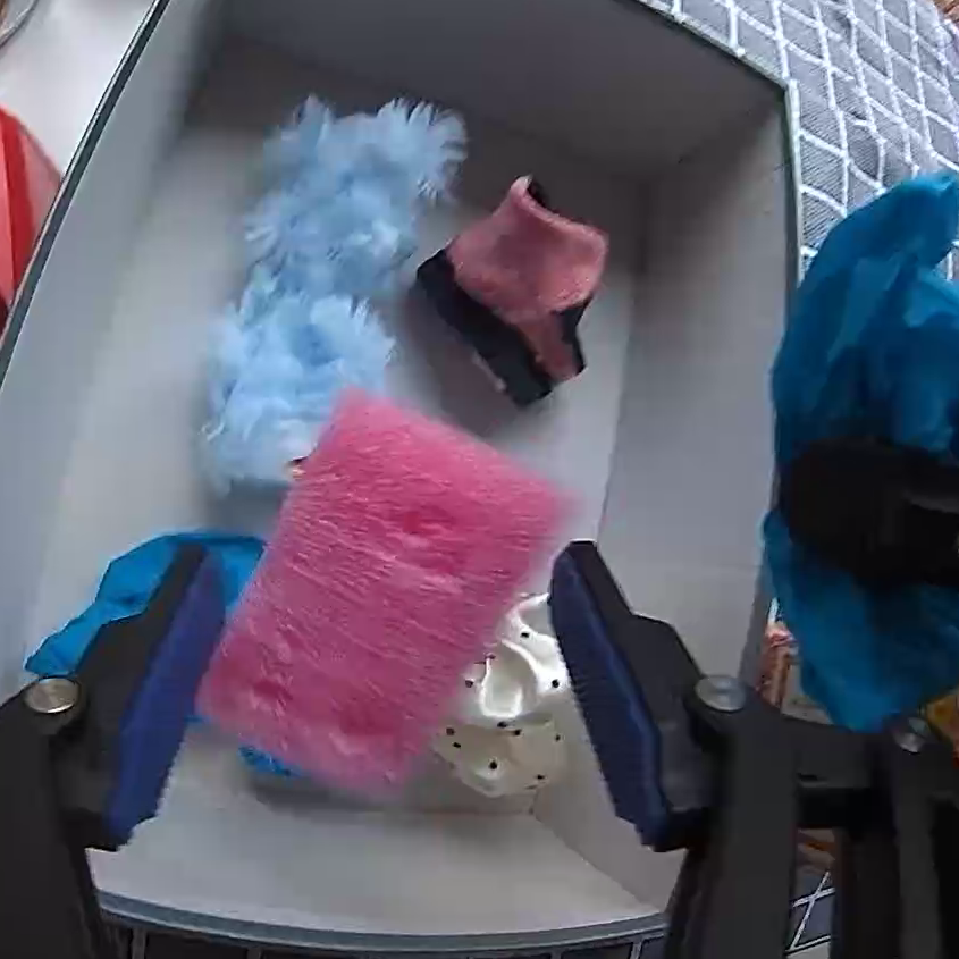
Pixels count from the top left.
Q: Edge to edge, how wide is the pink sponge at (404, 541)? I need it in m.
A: 0.037
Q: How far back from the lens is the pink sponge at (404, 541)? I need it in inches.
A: 4.0
